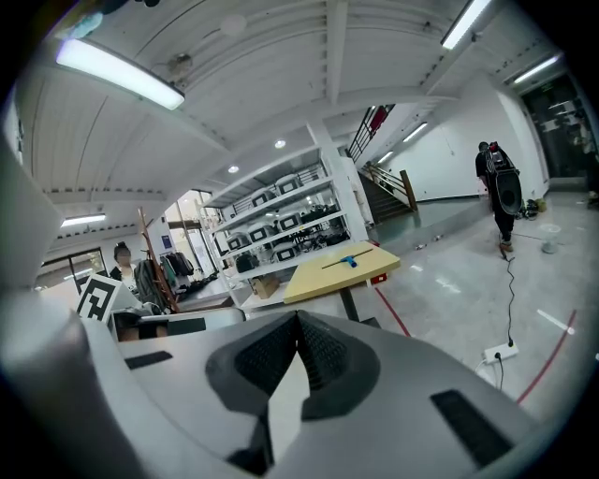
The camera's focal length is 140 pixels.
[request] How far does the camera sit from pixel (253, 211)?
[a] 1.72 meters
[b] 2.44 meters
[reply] [a] 1.72 meters
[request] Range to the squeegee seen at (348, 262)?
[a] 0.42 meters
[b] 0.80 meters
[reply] [b] 0.80 meters
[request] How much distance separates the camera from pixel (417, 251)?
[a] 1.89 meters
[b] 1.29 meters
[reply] [a] 1.89 meters
